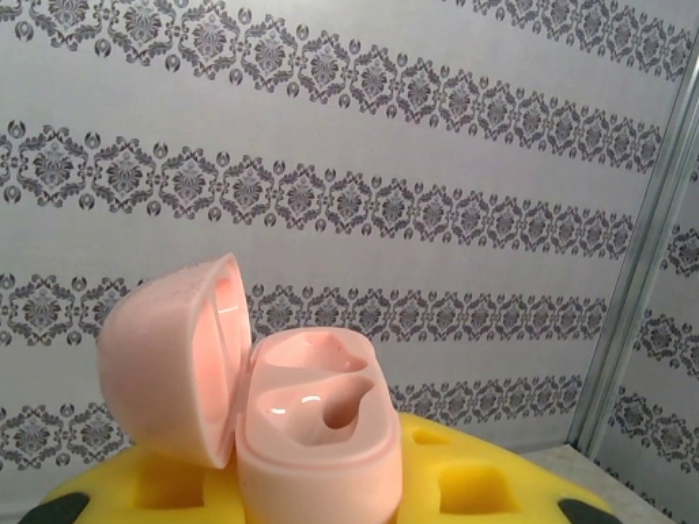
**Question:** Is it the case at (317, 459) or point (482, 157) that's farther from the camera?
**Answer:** Looks like point (482, 157).

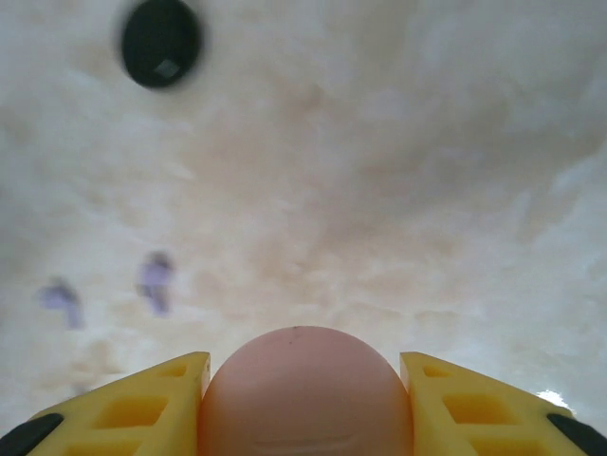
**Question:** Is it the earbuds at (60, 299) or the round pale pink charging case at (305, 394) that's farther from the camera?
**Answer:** Looks like the earbuds.

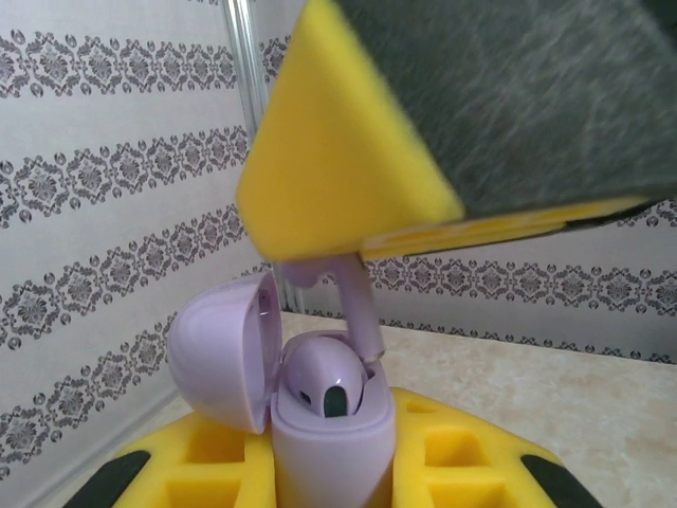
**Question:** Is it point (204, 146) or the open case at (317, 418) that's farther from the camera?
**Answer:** Looks like point (204, 146).

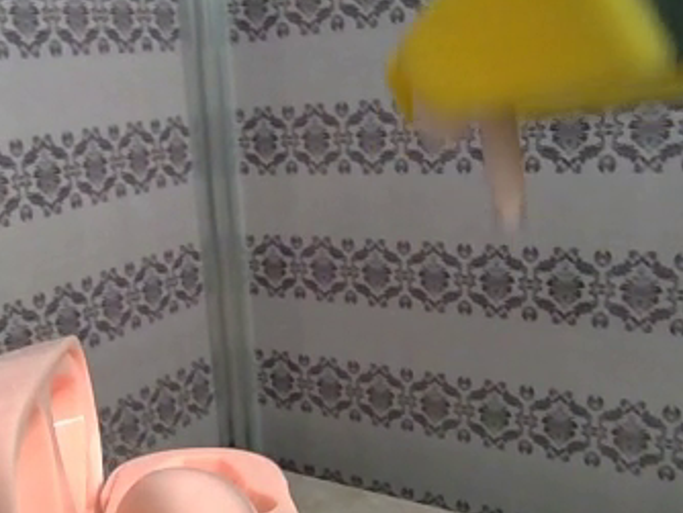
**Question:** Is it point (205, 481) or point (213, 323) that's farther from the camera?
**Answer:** Looks like point (213, 323).

